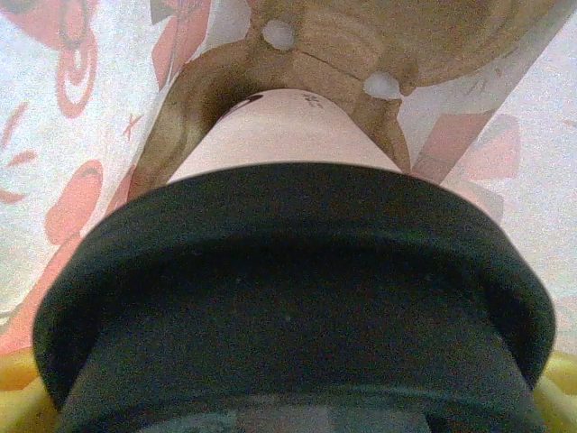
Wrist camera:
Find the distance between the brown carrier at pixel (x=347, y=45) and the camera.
15.4 centimetres

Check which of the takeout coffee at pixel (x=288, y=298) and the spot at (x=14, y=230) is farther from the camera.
the spot at (x=14, y=230)

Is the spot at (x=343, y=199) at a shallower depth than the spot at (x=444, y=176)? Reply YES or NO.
YES

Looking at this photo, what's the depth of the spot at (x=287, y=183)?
6.0 centimetres

